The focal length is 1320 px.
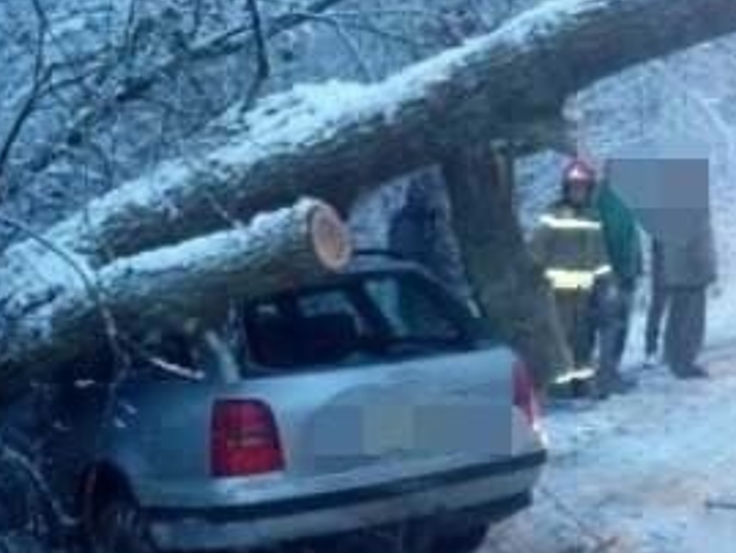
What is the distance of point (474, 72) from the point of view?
224 inches

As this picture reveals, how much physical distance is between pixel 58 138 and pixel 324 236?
128cm

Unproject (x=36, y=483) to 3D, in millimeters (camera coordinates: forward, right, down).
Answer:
(4745, -1182, 738)

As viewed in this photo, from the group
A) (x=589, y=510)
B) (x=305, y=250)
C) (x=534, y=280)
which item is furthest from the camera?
(x=534, y=280)

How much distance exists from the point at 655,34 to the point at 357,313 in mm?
1763

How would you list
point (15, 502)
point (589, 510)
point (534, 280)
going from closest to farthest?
point (15, 502), point (589, 510), point (534, 280)

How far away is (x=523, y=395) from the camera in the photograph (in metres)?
5.74

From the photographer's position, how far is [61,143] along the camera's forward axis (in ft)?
17.3

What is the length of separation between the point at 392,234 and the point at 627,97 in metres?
3.94

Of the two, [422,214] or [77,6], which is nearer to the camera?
[77,6]

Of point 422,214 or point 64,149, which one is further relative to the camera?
point 422,214

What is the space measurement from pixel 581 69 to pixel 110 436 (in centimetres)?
255

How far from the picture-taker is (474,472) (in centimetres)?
544

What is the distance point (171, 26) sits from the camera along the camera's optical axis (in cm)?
598

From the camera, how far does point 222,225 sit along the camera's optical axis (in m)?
5.58

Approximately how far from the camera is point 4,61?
20.5ft

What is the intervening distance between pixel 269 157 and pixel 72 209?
92 centimetres

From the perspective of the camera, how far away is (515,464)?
5.58 m

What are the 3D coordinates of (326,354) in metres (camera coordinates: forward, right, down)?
(5.43, -0.17, 0.32)

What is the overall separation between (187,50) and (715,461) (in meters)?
3.98

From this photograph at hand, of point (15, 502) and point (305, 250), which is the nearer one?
point (305, 250)

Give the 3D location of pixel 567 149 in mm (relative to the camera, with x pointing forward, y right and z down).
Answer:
(6927, 1054, -671)

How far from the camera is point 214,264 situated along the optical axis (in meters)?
4.75
